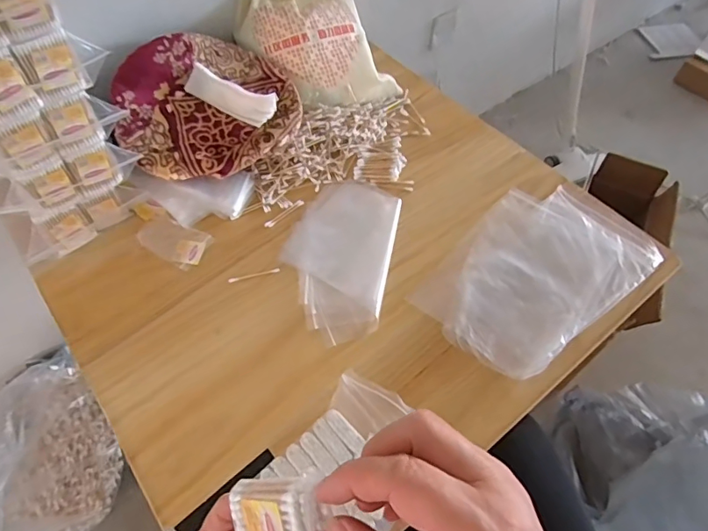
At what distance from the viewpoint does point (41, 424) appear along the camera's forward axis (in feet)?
3.15

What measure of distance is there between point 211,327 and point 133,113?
0.35 m

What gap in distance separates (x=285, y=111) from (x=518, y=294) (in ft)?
1.49

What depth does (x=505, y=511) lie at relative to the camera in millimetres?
196

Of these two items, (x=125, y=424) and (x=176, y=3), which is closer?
(x=125, y=424)

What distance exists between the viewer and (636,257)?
741 mm

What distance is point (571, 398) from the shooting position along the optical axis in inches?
42.30

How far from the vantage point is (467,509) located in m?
0.19

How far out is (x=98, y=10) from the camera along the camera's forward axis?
749 mm

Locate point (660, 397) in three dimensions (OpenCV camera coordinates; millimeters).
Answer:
(649, 279, 1064)

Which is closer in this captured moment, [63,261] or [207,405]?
[207,405]

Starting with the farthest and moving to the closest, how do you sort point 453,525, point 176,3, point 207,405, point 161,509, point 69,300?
point 176,3 → point 69,300 → point 207,405 → point 161,509 → point 453,525

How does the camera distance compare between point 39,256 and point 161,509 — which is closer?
point 161,509

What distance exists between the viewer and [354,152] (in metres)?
0.84

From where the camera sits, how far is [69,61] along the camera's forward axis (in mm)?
557

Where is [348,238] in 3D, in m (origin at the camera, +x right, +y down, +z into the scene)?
(-0.008, -0.041, 0.737)

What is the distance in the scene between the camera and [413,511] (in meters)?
0.20

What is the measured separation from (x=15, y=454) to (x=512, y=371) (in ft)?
2.75

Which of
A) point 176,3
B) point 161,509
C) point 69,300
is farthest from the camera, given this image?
point 176,3

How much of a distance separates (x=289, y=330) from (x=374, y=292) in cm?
12.5

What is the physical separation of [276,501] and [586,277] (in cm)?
61.3

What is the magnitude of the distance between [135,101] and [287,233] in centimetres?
30.4

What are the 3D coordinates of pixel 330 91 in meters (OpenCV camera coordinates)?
(-0.041, -0.302, 0.857)
